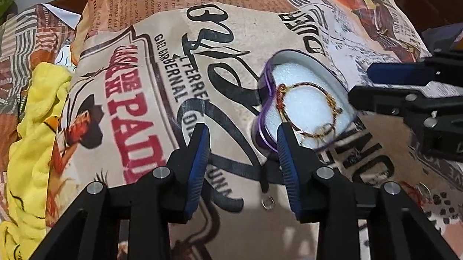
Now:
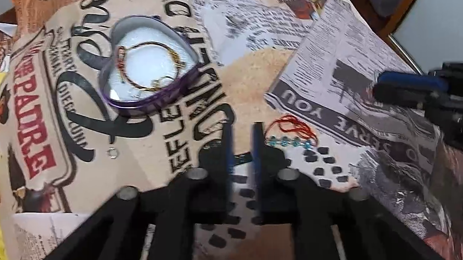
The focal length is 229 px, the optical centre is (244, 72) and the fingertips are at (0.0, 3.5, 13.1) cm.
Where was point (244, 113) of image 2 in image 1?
[403, 167]
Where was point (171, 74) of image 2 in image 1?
[330, 120]
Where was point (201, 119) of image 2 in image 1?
[358, 168]
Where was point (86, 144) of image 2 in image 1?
[230, 192]
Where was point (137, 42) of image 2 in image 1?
[294, 80]
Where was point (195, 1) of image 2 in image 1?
[322, 38]
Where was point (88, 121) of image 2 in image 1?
[230, 164]
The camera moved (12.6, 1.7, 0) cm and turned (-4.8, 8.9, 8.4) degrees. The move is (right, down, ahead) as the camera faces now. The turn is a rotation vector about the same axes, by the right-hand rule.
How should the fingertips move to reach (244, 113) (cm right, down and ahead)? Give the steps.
Same point in image 1: (403, 167)
Lens distortion: too large to triangulate
Depth ≈ 18.9 cm
Right of the camera = (x − centre x) × depth ÷ focal length = (244 − 244) × 18.9 ÷ 229 = 0.0 cm
Down from the camera = (y − centre y) × depth ÷ focal length = (113 − 72) × 18.9 ÷ 229 = 3.4 cm
From the fingertips = (right, down, depth) − fingertips = (0.0, 3.4, 18.9) − (0.0, 3.5, 13.1) = (0.0, -0.1, 5.8) cm
Would the fingertips close on that exact spot? no
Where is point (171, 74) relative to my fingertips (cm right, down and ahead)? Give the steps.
Same point in image 1: (330, 120)
Lens distortion: too large to triangulate
Depth ≈ 21.6 cm
Right of the camera ≈ -7.1 cm
Down from the camera ≈ 0.2 cm
From the fingertips = (right, down, depth) − fingertips = (-7.1, 0.2, 21.6) − (0.0, 3.5, 13.1) = (-7.1, -3.3, 8.5) cm
Would the fingertips close on that exact spot? no
